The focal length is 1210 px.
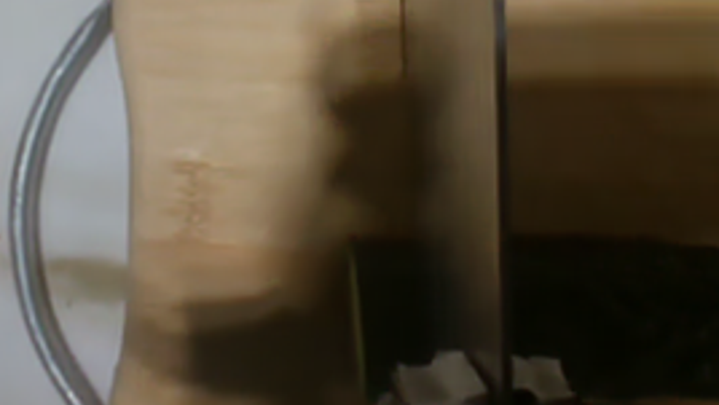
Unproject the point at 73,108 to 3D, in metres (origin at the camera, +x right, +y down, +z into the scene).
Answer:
(-0.071, -0.023, 0.298)

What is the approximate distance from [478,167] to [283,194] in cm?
11.4

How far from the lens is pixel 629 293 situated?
0.268 meters

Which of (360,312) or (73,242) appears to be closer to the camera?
(360,312)

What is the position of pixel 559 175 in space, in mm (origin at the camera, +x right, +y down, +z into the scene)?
(46, -6, 288)

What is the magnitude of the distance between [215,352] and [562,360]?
83 millimetres

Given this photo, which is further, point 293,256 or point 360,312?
point 293,256

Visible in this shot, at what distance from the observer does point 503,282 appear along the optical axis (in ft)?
0.547

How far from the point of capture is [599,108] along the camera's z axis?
285mm

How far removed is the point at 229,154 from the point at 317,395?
2.49 inches

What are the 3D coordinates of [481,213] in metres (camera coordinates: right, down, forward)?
(0.018, 0.001, 0.178)

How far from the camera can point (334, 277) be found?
11.51 inches

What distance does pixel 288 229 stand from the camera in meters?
0.289

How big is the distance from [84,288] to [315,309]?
0.202 ft

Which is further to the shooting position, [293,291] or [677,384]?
[293,291]

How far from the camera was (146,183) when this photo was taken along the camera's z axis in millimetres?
285

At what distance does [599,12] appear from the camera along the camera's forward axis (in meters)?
0.279

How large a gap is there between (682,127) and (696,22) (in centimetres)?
2.4

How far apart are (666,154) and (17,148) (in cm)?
15.7

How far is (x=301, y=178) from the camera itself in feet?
0.939

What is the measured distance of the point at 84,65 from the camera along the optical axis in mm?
294
